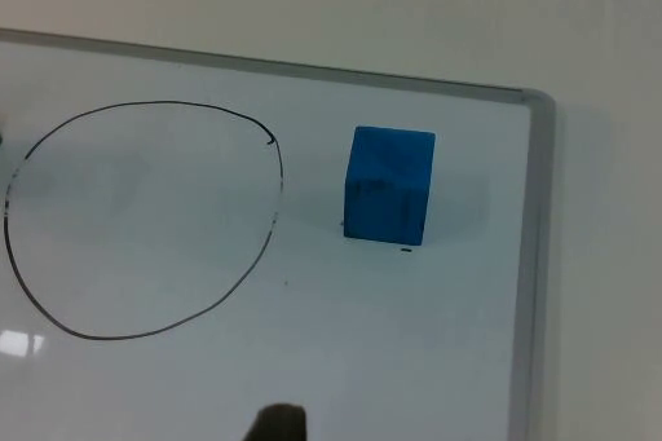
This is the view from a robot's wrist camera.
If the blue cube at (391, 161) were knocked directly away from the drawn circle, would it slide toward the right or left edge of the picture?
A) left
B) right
B

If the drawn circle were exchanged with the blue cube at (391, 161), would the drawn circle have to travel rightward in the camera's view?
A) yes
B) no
A

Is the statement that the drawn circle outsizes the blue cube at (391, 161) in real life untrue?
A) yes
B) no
B

